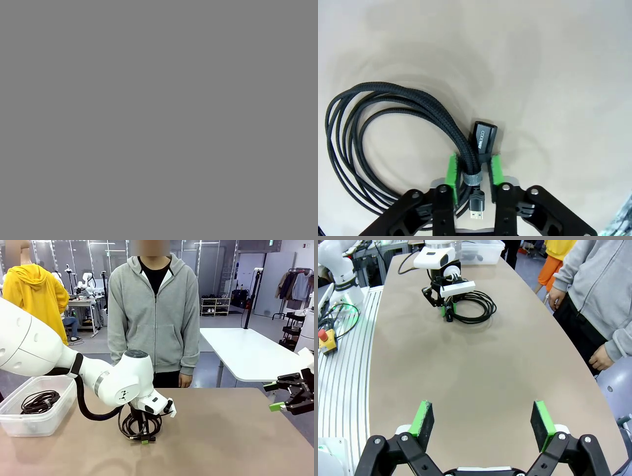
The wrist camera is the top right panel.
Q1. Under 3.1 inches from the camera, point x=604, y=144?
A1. no

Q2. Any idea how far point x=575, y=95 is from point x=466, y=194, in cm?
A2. approximately 12.6 centimetres

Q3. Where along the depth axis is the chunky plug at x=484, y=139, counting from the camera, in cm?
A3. approximately 13.7 centimetres

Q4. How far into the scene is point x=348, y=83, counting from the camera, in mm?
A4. approximately 136 millimetres

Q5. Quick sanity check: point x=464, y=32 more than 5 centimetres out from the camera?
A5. yes

